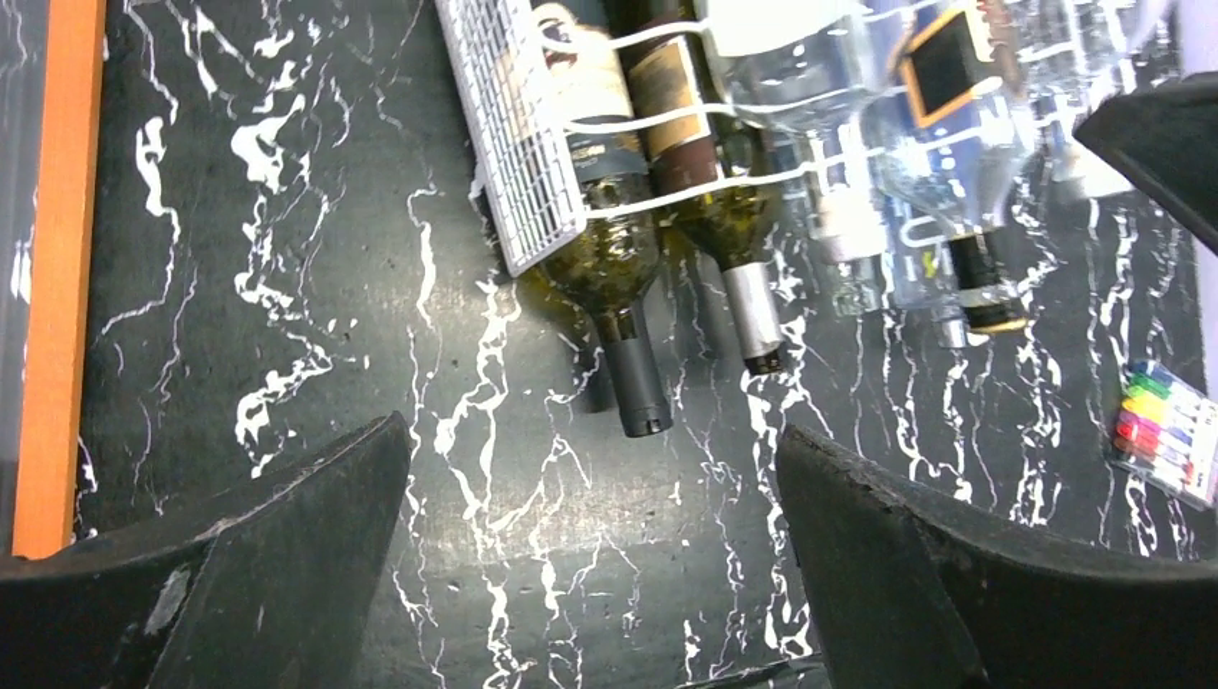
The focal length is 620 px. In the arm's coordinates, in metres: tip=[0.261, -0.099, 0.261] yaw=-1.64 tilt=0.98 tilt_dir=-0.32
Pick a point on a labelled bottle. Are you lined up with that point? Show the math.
Labelled bottle: at (602, 269)
Spot straight below the gripper: (454, 401)
Error right in the image ≈ 0.070 m
Error up in the image ≈ 0.074 m
Image right, in the arm's axes = (cos(yaw), sin(yaw)) = (cos(-1.64), sin(-1.64)) = (-0.069, -0.998)
Image up, in the arm's axes = (-sin(yaw), cos(yaw)) = (0.998, -0.069)
Move = error right × image right + error up × image up = 0.070 × (-0.069, -0.998) + 0.074 × (0.998, -0.069) = (0.069, -0.075) m
New position = tip + move = (0.261, -0.099) + (0.069, -0.075) = (0.330, -0.174) m
Length of the move = √(0.069² + (-0.075)²) = 0.102 m
Lined up (within 0.02 m)? 0.102 ≥ 0.02, so no
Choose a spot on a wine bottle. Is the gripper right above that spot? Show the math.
Wine bottle: at (704, 147)
Spot straight below the gripper: (454, 401)
Error right in the image ≈ 0.115 m
Error up in the image ≈ 0.136 m
Image right, in the arm's axes = (cos(yaw), sin(yaw)) = (cos(-1.64), sin(-1.64)) = (-0.069, -0.998)
Image up, in the arm's axes = (-sin(yaw), cos(yaw)) = (0.998, -0.069)
Move = error right × image right + error up × image up = 0.115 × (-0.069, -0.998) + 0.136 × (0.998, -0.069) = (0.128, -0.124) m
New position = tip + move = (0.261, -0.099) + (0.128, -0.124) = (0.389, -0.223) m
Length of the move = √(0.128² + (-0.124)²) = 0.178 m
Lined up (within 0.02 m)? 0.178 ≥ 0.02, so no
